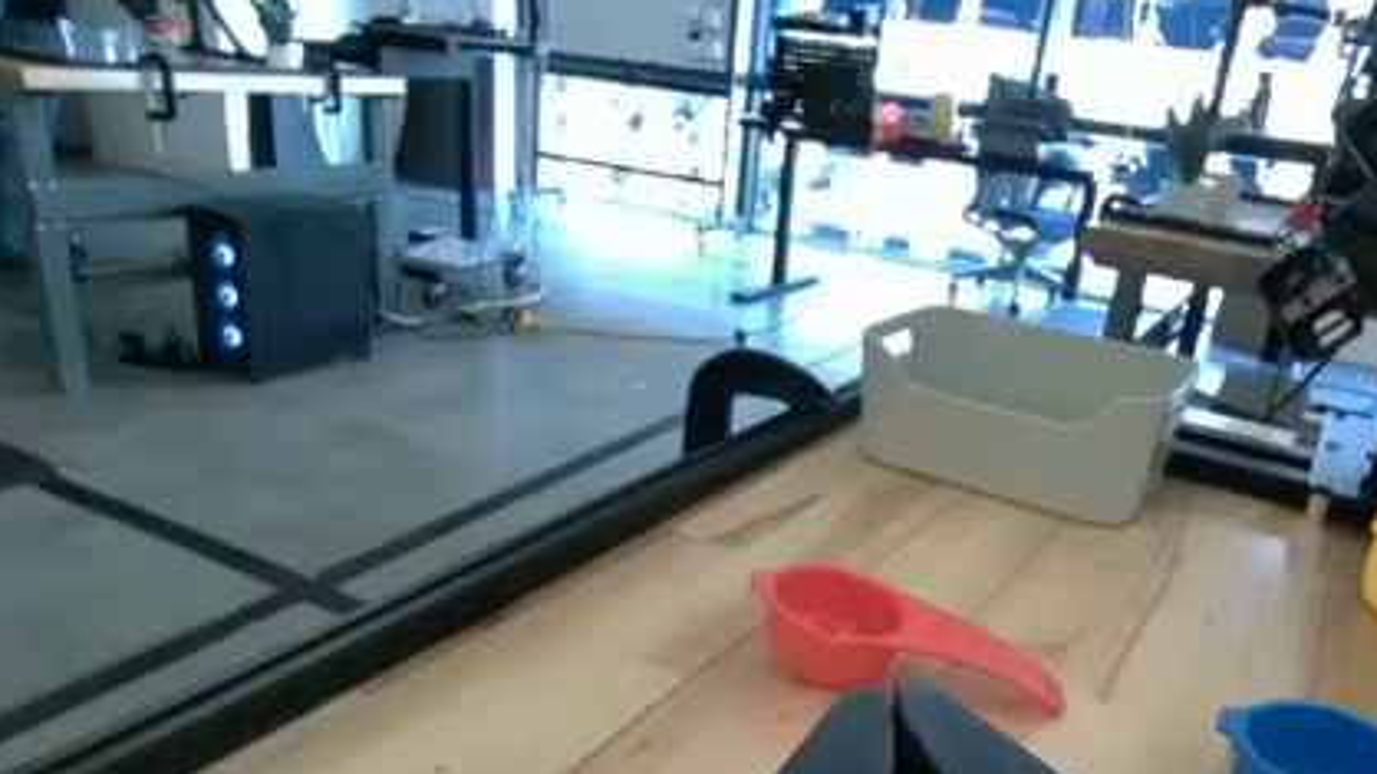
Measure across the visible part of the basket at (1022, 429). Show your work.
Actual size ≈ 18.9 cm
Opposite edges: (865, 372), (1169, 448)
Size in pixels = √((1169 - 865)² + (448 - 372)²) = 313 px
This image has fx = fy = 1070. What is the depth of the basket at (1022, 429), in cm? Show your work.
Depth = focal length × actual size / size in pixels = 1070 × 18.9 / 313 = 64.6 cm
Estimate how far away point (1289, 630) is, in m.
0.539
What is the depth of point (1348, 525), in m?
0.696
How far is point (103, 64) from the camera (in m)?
2.856
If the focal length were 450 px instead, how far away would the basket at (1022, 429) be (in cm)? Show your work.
Depth = focal length × actual size / size in pixels = 450 × 18.9 / 313 = 27.2 cm
